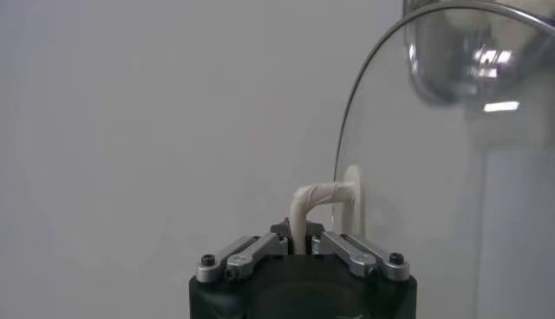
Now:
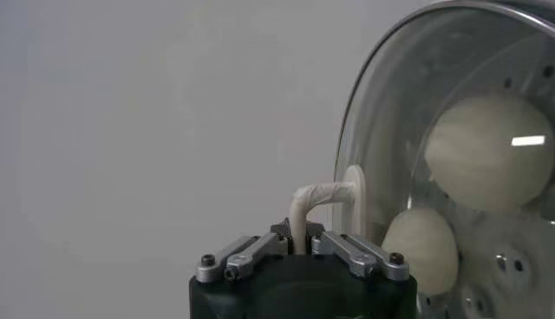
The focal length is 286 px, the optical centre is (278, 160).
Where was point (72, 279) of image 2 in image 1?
[161, 112]
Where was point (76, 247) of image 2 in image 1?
[164, 86]
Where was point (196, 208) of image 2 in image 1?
[262, 57]
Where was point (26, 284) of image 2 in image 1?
[128, 113]
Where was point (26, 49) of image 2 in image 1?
out of view
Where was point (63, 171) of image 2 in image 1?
[154, 19]
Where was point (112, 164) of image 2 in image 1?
[192, 16]
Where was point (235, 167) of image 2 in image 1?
[296, 22]
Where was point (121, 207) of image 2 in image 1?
[199, 54]
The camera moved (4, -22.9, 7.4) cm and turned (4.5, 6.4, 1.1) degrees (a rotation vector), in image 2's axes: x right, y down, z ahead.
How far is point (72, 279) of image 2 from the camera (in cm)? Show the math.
Match in image 1: (161, 112)
Lens distortion: small
With the camera's turn undone = (161, 112) rotated by (-4.5, -6.4, -1.1) degrees = (122, 136)
Parallax in y = 136 − 279 = -143 px
Pixels from centre = 136 − 160 = -24 px
Depth = (focal length × move down − pixels from centre × move ahead) / parallax = (286 × (-22.9) − (-24) × 7.4) / (-143) = (-6549.4 − (-177.6)) / (-143) = -6371.8 / (-143) = 44.6 cm
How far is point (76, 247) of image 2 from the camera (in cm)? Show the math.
Match in image 1: (164, 86)
Lens distortion: small
With the camera's turn undone = (164, 86) rotated by (-4.5, -6.4, -1.1) degrees = (126, 109)
Parallax in y = 109 − 247 = -138 px
Pixels from centre = 109 − 160 = -51 px
Depth = (focal length × move down − pixels from centre × move ahead) / parallax = (286 × (-22.9) − (-51) × 7.4) / (-138) = (-6549.4 − (-377.4)) / (-138) = -6172 / (-138) = 44.7 cm
